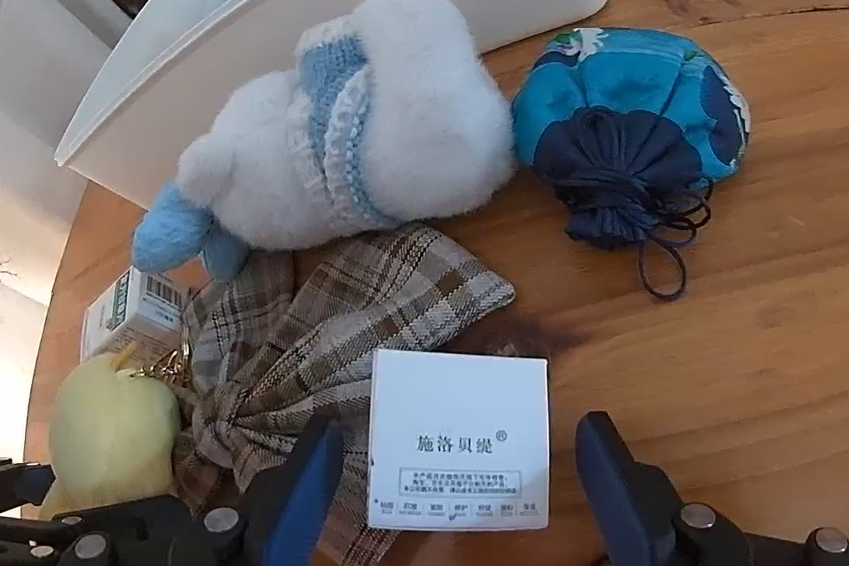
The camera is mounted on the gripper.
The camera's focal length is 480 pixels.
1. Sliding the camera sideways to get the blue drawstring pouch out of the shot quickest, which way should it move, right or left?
left
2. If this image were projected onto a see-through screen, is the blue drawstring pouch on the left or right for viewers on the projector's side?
right
